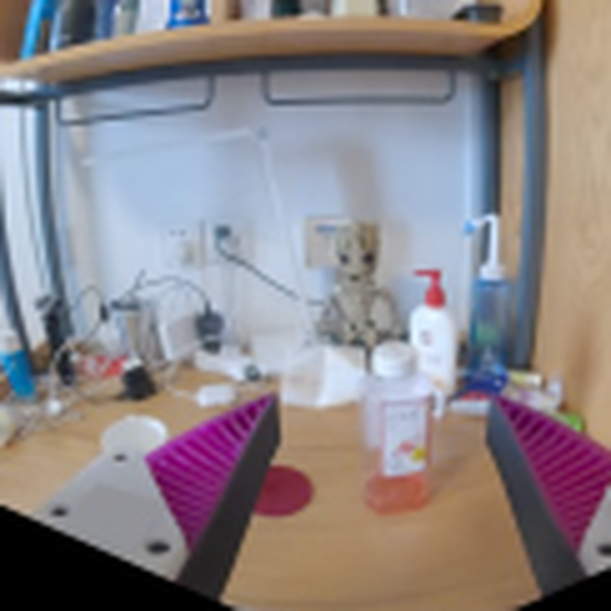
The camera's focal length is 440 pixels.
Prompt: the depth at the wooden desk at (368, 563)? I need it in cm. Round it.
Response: 37 cm.

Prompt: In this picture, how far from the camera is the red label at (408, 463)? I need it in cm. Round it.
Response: 40 cm.

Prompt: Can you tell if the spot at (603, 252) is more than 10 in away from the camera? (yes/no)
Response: Yes.

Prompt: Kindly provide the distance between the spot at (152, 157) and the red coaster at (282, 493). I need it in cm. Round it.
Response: 60 cm.

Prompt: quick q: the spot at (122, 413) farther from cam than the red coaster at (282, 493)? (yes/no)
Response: Yes.

